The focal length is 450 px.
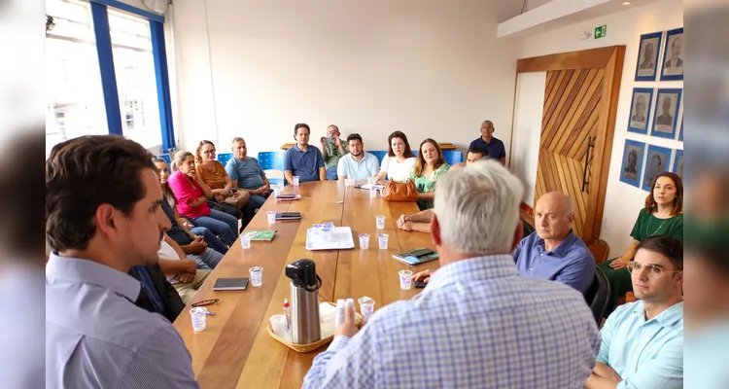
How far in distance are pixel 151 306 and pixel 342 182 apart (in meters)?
3.11

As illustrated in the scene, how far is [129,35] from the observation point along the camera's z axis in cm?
572

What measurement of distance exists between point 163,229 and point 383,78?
5.86 meters

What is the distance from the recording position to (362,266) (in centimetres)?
233

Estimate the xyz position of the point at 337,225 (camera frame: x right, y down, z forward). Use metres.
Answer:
(-0.18, 0.21, 3.07)

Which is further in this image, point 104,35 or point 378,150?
point 378,150

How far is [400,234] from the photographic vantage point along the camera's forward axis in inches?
112

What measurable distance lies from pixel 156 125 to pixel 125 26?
1.39 metres

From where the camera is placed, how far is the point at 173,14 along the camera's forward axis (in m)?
6.18

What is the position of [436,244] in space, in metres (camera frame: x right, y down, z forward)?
(0.18, 0.12, 1.08)

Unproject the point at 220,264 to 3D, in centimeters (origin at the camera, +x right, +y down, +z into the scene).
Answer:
(-77, 37, 239)

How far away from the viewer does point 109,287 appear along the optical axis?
1.00 meters

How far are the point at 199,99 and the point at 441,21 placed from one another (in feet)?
12.1

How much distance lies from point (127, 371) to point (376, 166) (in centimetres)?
411

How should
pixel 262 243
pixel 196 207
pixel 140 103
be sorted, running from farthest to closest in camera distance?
1. pixel 140 103
2. pixel 196 207
3. pixel 262 243

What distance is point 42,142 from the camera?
0.68 feet

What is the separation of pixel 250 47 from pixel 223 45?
378 mm

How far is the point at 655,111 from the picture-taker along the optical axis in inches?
139

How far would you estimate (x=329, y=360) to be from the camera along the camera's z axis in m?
1.12

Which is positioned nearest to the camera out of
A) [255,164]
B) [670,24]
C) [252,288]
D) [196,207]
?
[252,288]

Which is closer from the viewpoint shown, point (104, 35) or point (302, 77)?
point (104, 35)

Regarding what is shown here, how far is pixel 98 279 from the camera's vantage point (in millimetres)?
987

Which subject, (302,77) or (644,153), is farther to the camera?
(302,77)
